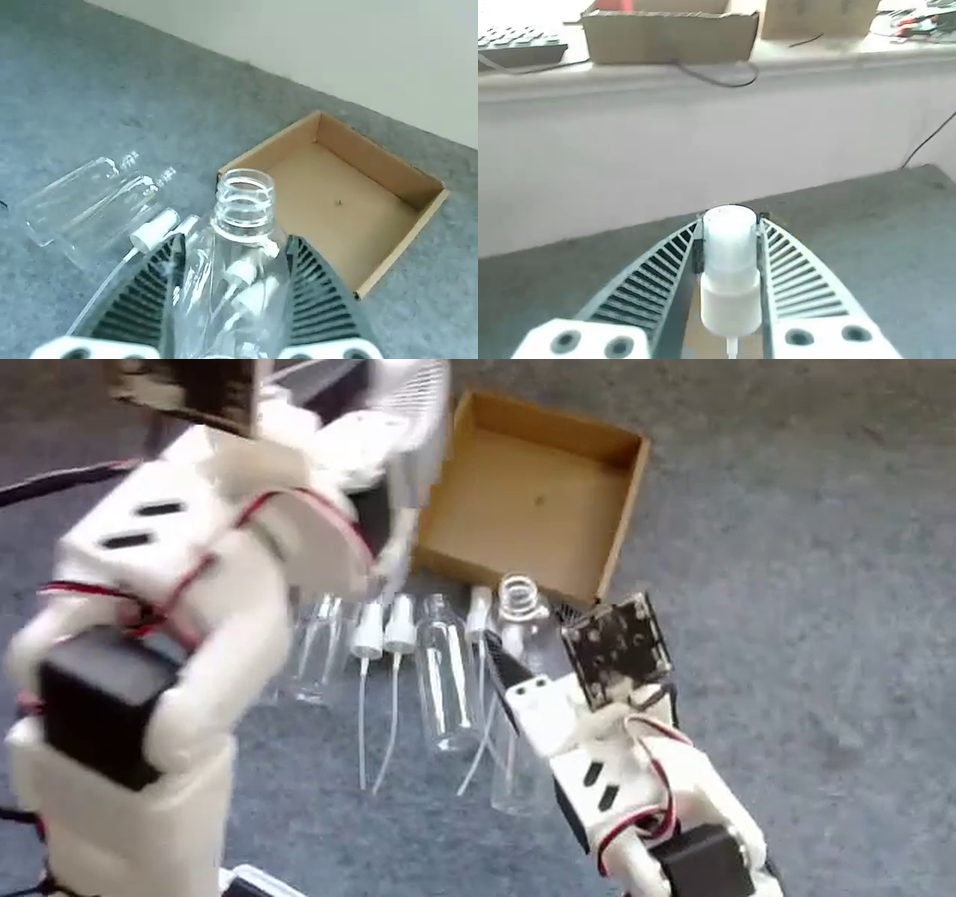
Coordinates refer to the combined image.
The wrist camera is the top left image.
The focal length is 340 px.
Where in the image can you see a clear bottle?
(244, 217)

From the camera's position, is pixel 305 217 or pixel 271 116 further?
pixel 271 116

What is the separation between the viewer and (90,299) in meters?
0.252

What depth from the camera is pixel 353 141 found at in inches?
14.14

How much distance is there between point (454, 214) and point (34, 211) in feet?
1.318

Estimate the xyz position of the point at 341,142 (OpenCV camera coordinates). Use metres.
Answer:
(0.104, -0.041, 0.370)

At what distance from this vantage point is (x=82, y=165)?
34.0 cm

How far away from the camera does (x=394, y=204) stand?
343 mm

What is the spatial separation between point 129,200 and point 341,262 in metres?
0.201

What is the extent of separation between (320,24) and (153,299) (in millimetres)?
418

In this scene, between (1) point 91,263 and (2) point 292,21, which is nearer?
(1) point 91,263

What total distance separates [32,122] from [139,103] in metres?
0.117

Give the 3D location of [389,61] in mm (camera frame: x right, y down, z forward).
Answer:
(172, -143, 410)

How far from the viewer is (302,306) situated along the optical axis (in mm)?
91

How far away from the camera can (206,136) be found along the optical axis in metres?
0.387

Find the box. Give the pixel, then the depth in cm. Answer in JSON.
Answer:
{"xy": [335, 194], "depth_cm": 34.5}

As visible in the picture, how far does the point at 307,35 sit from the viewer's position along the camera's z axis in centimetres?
43.8

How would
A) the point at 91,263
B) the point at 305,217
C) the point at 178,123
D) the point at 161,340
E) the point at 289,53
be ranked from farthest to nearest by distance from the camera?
1. the point at 289,53
2. the point at 178,123
3. the point at 305,217
4. the point at 91,263
5. the point at 161,340

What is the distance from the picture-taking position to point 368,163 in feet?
1.173
